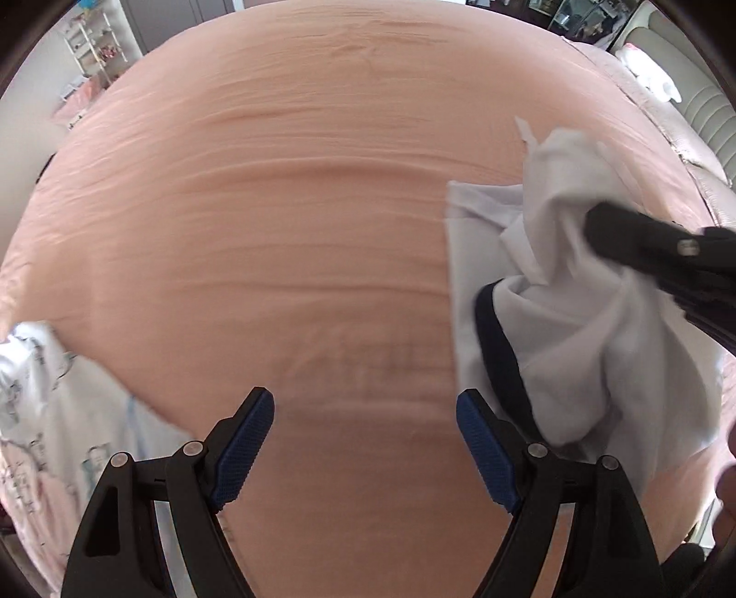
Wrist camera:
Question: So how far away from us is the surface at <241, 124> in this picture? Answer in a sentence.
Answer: Seen from the camera, the surface at <241, 124> lies at a depth of 18.1 cm.

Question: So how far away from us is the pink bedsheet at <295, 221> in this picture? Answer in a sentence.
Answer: Seen from the camera, the pink bedsheet at <295, 221> lies at a depth of 16.3 cm.

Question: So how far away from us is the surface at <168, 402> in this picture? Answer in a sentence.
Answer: Seen from the camera, the surface at <168, 402> lies at a depth of 12.8 cm.

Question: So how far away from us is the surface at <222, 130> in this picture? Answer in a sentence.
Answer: Seen from the camera, the surface at <222, 130> lies at a depth of 17.8 cm.

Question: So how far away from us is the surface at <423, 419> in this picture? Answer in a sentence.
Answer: Seen from the camera, the surface at <423, 419> lies at a depth of 14.4 cm.

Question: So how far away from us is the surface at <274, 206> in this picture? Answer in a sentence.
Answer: Seen from the camera, the surface at <274, 206> lies at a depth of 16.4 cm.

